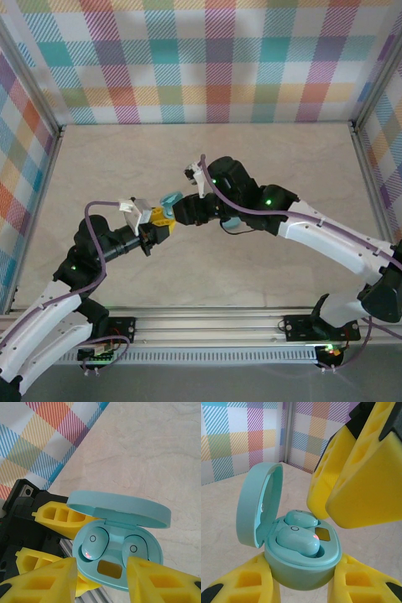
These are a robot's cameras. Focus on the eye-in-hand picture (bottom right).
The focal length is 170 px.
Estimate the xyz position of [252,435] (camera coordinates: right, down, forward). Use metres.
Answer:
(-0.215, -0.295, 0.724)

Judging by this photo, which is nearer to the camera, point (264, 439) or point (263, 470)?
point (263, 470)

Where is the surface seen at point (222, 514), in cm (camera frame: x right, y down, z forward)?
(-23.2, 3.5, 48.2)

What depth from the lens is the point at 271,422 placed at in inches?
30.86

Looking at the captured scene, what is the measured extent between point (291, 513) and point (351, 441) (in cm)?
6.3

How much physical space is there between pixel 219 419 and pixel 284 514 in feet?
1.34

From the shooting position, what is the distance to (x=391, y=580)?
6.1cm

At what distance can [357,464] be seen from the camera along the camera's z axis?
0.06m

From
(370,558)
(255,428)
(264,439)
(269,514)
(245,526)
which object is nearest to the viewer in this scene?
(245,526)

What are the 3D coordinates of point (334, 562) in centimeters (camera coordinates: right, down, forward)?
(1.5, 2.6, 7.1)

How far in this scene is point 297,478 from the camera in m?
0.76

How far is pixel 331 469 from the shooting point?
10.7 centimetres

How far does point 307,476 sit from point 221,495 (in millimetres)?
401

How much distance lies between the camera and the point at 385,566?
1.330 feet

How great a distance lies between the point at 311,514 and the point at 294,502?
0.49 metres

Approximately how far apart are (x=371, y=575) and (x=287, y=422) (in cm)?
90.6

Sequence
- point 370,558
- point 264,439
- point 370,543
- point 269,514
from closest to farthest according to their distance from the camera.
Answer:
point 269,514 < point 370,558 < point 370,543 < point 264,439

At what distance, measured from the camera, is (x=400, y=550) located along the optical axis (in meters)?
0.46

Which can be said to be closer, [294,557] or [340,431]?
[294,557]

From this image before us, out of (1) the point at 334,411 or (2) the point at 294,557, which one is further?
(1) the point at 334,411

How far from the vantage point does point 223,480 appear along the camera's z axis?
2.150ft

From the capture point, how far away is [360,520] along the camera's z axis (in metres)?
0.07
